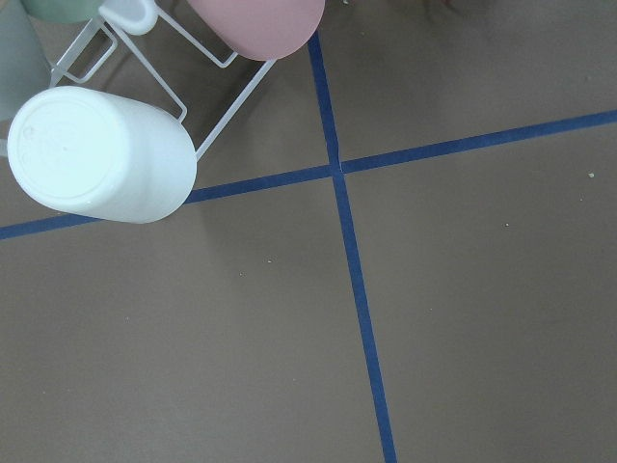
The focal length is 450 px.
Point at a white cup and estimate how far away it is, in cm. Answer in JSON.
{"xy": [93, 153], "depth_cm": 20.2}
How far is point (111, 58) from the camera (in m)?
0.357
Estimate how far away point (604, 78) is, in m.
0.348
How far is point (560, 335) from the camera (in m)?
0.360
